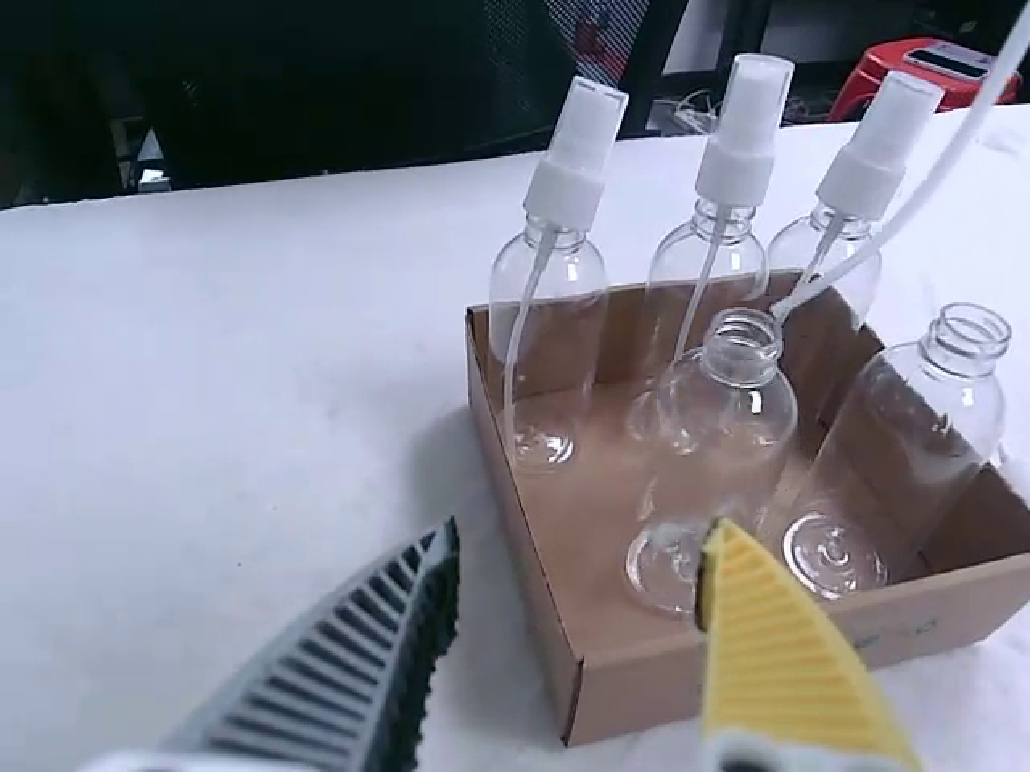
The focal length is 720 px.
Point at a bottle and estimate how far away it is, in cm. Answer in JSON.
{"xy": [549, 280], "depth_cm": 24.9}
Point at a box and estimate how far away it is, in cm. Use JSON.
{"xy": [623, 666], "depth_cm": 19.8}
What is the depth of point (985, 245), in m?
0.453
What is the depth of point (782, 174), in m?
0.508
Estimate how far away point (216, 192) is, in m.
0.480
